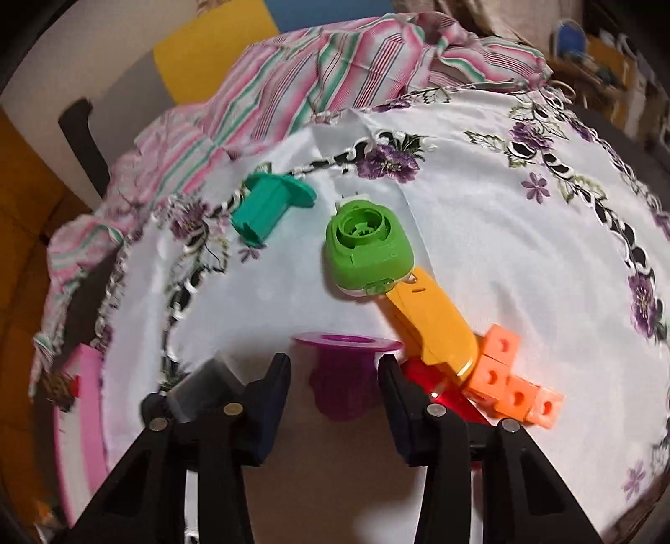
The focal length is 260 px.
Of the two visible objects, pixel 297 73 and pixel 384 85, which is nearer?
pixel 384 85

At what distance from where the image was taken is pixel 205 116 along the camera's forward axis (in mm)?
464

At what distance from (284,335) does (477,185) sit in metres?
0.20

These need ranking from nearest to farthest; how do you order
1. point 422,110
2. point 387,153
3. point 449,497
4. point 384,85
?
point 449,497, point 387,153, point 422,110, point 384,85

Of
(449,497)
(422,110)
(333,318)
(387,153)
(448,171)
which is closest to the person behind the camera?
(449,497)

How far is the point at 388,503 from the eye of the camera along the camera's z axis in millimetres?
102

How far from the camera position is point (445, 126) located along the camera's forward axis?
236 mm

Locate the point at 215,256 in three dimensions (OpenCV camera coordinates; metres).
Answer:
(-0.110, -0.034, 0.221)

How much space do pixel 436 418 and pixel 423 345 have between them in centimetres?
5.5

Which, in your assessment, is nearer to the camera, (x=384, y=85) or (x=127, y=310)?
(x=127, y=310)

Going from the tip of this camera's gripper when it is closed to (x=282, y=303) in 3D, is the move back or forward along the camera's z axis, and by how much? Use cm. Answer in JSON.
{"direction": "forward", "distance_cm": 5.3}

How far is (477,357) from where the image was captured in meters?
0.11

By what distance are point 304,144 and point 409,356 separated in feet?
0.87

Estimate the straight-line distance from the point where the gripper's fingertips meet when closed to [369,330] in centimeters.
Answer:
3.8

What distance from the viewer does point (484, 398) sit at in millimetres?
105

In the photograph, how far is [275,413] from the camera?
0.283ft

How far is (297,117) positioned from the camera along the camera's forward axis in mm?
407

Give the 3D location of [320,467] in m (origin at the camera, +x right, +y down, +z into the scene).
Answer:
(-0.007, 0.100, 0.123)

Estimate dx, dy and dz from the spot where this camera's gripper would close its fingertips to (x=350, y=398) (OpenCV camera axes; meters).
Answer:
(0.009, 0.024, 0.008)

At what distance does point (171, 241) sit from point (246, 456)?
0.28m

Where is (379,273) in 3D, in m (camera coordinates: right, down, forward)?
(0.026, -0.011, 0.144)

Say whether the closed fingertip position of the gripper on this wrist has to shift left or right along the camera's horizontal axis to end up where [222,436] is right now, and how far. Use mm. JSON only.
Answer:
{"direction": "left", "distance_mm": 34}

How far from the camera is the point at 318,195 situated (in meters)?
0.23

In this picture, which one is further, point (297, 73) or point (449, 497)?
point (297, 73)

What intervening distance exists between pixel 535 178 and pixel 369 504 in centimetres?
28.0

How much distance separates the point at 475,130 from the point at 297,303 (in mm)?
279

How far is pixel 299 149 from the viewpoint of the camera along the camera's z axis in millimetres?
269
